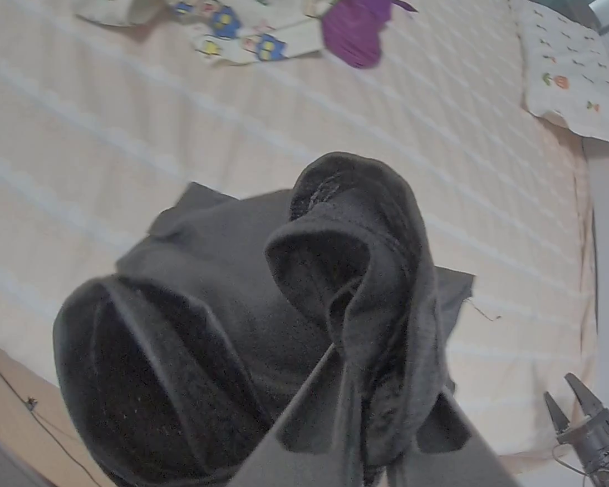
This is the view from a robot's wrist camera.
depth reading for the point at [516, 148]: 473mm
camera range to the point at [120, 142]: 244mm
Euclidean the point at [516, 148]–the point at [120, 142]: 660mm
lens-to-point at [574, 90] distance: 466mm
